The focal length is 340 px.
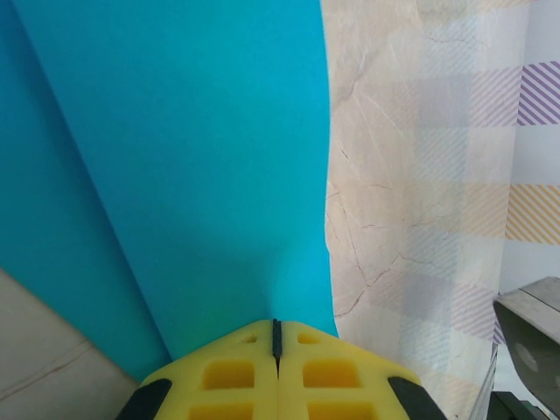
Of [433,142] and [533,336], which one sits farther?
[433,142]

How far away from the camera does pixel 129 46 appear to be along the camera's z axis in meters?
0.06

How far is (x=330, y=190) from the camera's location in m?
0.12

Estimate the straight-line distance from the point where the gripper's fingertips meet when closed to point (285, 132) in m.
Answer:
0.06

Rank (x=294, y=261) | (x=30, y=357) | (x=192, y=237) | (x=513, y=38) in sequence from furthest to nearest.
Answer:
(x=513, y=38)
(x=294, y=261)
(x=192, y=237)
(x=30, y=357)

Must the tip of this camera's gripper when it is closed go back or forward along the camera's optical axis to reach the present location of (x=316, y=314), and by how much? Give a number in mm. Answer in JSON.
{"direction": "forward", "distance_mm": 24}

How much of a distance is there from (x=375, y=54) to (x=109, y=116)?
10.8 centimetres

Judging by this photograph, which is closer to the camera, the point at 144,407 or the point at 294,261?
the point at 144,407

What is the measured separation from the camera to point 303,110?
4.01 inches

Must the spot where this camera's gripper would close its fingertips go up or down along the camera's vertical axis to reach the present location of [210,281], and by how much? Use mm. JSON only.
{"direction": "up", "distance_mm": 19}

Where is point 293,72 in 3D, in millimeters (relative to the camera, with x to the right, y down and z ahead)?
(5, -39, 97)

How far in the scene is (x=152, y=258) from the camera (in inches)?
2.74

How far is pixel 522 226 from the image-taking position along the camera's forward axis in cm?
51.5

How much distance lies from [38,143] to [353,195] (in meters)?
0.10

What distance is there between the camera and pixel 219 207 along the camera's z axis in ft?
0.27

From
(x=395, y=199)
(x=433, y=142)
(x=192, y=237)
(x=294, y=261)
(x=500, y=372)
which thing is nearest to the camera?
(x=192, y=237)

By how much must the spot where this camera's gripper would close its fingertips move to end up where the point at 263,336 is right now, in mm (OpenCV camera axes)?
(-3, -6, -13)

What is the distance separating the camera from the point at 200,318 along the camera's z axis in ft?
0.26

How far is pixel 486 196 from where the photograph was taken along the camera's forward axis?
0.34m

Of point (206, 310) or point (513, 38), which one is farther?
point (513, 38)

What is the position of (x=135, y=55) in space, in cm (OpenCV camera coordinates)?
(-2.6, -2.9, 6.3)

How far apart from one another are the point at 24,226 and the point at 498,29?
0.39m

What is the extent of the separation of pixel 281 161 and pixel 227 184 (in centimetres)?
2.1

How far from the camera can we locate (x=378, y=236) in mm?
152

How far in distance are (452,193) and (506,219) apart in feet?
1.04

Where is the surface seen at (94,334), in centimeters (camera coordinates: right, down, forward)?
(-3.3, 2.2, 6.2)

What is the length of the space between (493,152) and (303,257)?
1.092 ft
